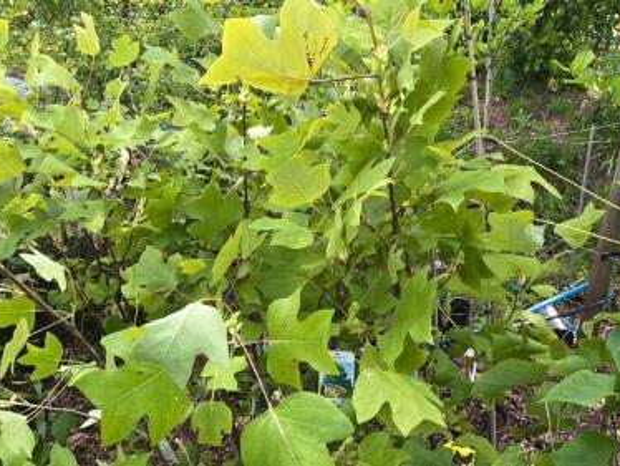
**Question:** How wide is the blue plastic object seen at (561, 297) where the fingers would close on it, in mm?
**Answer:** 28

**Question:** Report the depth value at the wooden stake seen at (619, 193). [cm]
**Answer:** 392.6

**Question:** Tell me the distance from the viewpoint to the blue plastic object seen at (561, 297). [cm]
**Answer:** 415.7

